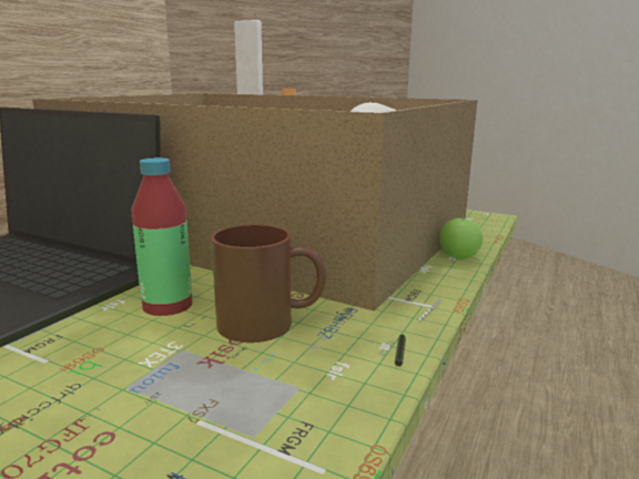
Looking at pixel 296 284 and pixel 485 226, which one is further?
pixel 485 226

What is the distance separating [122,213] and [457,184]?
510 millimetres

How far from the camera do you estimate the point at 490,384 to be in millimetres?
1946

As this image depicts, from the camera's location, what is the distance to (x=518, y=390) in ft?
6.26

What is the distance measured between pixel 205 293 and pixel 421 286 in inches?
10.68

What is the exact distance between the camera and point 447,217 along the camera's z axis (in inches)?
31.11

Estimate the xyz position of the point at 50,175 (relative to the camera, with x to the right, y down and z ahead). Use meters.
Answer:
(-0.394, -0.093, 0.727)

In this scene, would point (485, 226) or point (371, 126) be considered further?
point (485, 226)

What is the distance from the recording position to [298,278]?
61.5 cm

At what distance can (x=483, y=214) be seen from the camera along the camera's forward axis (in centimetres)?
98.6

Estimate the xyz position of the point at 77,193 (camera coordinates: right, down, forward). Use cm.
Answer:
(-34.5, -6.5, 70.6)

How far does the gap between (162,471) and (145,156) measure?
41.2 cm

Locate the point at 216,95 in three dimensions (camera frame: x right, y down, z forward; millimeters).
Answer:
(-225, -316, 1096)

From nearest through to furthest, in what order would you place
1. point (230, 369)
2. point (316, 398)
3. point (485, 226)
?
point (316, 398) < point (230, 369) < point (485, 226)

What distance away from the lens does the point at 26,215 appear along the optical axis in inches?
30.34

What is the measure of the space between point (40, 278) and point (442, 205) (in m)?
0.56

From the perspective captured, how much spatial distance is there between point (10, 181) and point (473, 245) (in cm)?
71.0

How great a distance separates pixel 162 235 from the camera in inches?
20.78

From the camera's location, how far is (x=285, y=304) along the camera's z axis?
512 mm

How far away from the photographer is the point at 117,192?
66.8 centimetres

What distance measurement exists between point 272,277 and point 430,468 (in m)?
1.28

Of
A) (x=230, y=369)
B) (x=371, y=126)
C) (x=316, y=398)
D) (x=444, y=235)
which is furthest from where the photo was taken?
(x=444, y=235)
